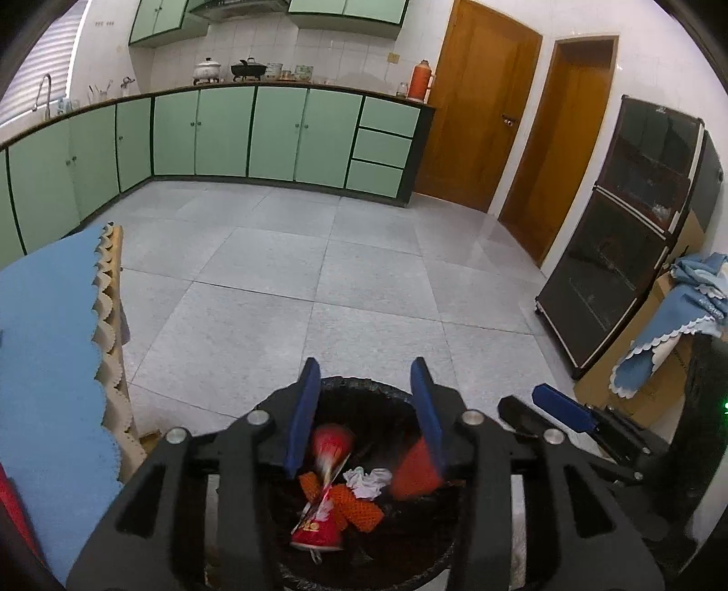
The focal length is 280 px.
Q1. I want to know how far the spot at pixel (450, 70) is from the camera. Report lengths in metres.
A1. 1.68 metres from the camera.

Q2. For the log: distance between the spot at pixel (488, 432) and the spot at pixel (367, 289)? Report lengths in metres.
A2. Around 1.05 metres.

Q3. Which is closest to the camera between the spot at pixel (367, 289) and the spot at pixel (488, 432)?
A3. The spot at pixel (488, 432) is closer to the camera.

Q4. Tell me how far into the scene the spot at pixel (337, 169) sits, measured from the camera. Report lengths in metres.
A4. About 1.77 metres from the camera.

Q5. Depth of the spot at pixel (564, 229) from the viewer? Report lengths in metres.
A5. Its depth is about 1.52 metres.

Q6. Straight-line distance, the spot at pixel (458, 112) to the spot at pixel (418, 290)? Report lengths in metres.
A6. It's about 1.83 metres.

